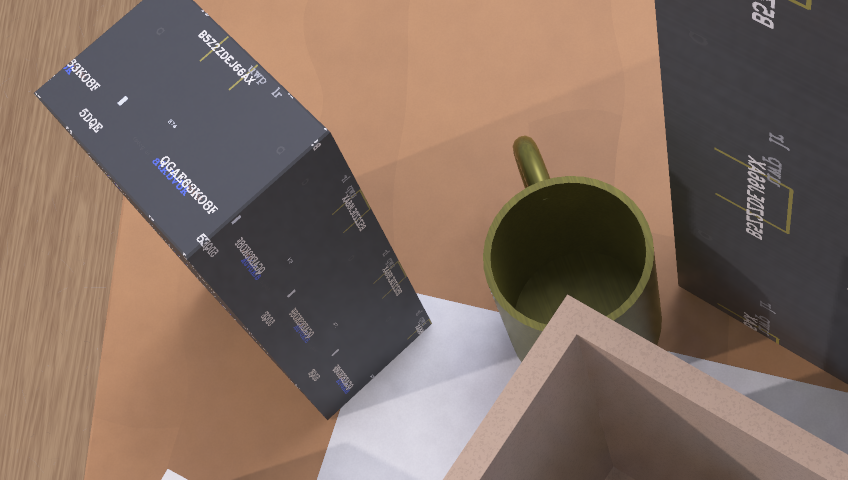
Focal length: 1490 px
[request] How far off is point 195,321 from the box seen at 242,194? Use millimetres.
[reply] ~209 millimeters
[request] What's the depth of point 650,235 in this frame? Use millimetres.
[reply] ~578 millimeters
[request] For this photo, is the box seen at 242,194 or the mug seen at 569,253 closer to the camera?
[reply] the box
[request] What distance separates point 712,293 from the camera? Use millimetres.
[reply] ~629 millimeters
[request] Ranking point 684,386 and point 195,321 by distance from the camera, which comes out farther?
[reply] point 195,321
[request] Quick one: depth of point 608,369? Use millimetres.
[reply] ~484 millimeters
[request] What's the range from the camera to point 334,8? Use millimetres.
[reply] ~740 millimeters
[request] What's the distance to point 595,185 from the camera position? Use millimetres.
[reply] ~591 millimeters
